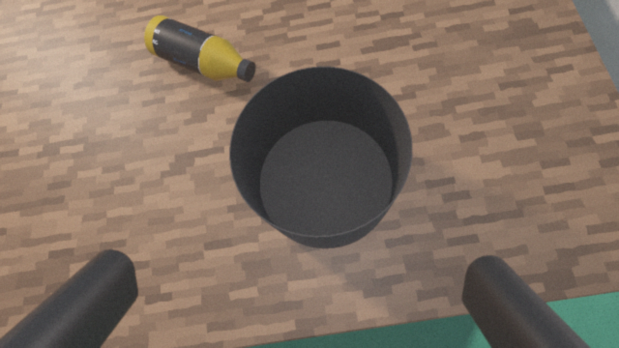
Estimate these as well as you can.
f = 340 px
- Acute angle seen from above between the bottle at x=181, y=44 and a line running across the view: 27°
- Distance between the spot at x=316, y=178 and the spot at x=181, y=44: 26.9 centimetres
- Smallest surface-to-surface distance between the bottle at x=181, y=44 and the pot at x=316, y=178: 9.3 centimetres
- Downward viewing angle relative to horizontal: 71°
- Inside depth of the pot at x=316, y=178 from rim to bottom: 12.2 centimetres
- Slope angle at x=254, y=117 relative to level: 90°
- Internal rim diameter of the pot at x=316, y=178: 17.8 centimetres
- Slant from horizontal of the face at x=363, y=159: 0°
